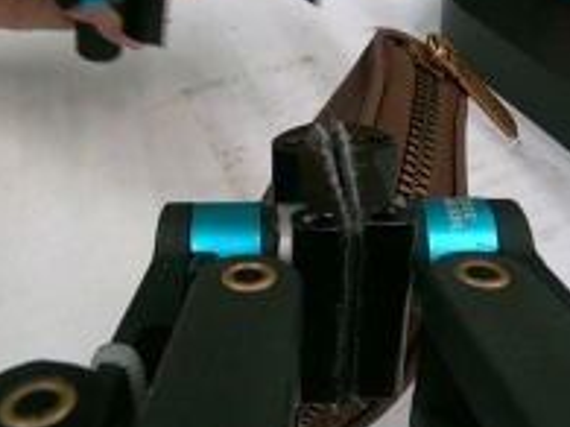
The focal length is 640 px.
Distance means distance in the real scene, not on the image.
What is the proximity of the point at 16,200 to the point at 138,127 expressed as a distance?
70 mm

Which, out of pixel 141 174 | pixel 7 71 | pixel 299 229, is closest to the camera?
pixel 299 229

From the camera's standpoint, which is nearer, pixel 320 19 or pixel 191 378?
pixel 191 378

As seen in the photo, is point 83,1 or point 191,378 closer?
point 191,378

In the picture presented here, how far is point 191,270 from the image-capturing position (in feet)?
0.29

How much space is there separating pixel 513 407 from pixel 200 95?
0.973ft

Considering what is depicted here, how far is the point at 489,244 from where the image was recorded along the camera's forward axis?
87mm

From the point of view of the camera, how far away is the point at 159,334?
7.7cm

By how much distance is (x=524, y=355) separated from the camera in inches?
2.40

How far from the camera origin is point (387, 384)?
97mm

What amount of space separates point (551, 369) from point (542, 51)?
31.4 centimetres

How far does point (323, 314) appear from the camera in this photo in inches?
3.59

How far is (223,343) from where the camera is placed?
6.3cm

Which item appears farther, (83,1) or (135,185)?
(135,185)

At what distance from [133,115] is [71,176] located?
0.168ft

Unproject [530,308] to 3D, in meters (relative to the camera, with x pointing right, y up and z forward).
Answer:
(0.026, -0.010, 0.068)

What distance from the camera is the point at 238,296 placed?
72 mm

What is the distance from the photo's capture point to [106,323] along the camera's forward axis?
22.6 cm

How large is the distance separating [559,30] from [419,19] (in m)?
0.08

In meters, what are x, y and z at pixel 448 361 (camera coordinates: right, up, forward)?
(0.018, -0.016, 0.070)

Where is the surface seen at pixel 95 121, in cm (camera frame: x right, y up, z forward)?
(-9.8, 4.7, 32.5)

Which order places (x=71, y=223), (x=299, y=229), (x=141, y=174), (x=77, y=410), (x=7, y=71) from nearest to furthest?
1. (x=77, y=410)
2. (x=299, y=229)
3. (x=71, y=223)
4. (x=141, y=174)
5. (x=7, y=71)

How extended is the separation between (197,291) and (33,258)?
204 mm
